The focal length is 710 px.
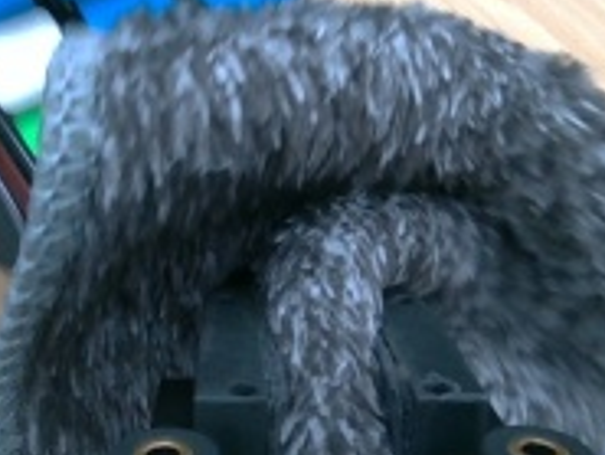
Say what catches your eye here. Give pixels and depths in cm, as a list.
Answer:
- cloth (377, 175): 9.5 cm

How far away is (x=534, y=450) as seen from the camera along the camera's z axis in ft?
0.233

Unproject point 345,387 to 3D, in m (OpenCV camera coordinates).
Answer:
(0.005, 0.019, 0.081)

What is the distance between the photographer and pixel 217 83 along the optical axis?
0.084 m

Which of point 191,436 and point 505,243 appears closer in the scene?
point 191,436

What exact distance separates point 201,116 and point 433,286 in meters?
0.040

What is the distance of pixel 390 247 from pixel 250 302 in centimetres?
2.0

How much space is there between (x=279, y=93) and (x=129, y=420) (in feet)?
0.151

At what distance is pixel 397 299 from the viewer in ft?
0.315

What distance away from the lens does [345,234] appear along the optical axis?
0.095m

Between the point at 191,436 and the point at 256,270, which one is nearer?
the point at 191,436

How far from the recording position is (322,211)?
3.79 inches

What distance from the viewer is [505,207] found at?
0.099 metres

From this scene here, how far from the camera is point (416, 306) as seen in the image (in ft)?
0.311

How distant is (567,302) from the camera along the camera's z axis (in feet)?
0.333

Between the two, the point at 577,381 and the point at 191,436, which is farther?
the point at 577,381

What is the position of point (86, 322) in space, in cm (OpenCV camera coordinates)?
(-2.7, 1.2, 8.8)
